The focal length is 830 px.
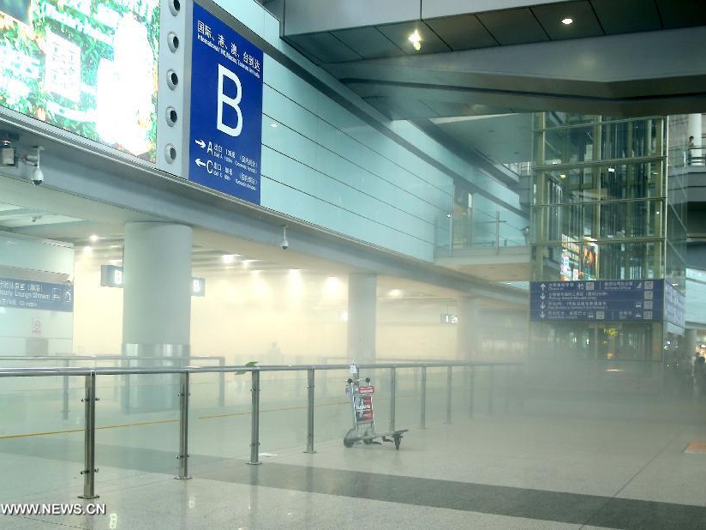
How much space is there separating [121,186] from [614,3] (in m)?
8.53

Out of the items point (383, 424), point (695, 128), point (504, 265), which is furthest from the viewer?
point (695, 128)

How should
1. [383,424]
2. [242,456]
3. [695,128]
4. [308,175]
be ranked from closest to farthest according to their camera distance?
[242,456] < [383,424] < [308,175] < [695,128]

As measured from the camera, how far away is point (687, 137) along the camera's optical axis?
27.4 metres

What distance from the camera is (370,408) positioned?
10.3 meters

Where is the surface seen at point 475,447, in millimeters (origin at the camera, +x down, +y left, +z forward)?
(2256, -1524, 10308)

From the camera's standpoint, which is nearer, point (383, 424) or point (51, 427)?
point (51, 427)

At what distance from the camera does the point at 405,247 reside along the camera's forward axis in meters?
23.4

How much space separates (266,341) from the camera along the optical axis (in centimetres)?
3600

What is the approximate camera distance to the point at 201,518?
5731 millimetres

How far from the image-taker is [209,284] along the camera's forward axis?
34018mm

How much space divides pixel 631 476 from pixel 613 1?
8.14 metres

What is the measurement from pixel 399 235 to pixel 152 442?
51.8ft

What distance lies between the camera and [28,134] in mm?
11349

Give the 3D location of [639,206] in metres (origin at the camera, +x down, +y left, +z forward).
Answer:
(-1.43, -6.99, 20.26)

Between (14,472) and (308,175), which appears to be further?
(308,175)

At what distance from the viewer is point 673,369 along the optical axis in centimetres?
2006

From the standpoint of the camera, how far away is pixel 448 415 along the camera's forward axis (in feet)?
44.1

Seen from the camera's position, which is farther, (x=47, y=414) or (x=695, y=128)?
(x=695, y=128)

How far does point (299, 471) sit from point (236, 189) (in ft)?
27.1

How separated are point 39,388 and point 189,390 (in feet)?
4.71

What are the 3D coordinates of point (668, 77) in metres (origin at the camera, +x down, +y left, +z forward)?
(-3.13, -5.27, 13.87)

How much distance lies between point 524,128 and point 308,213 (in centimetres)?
983
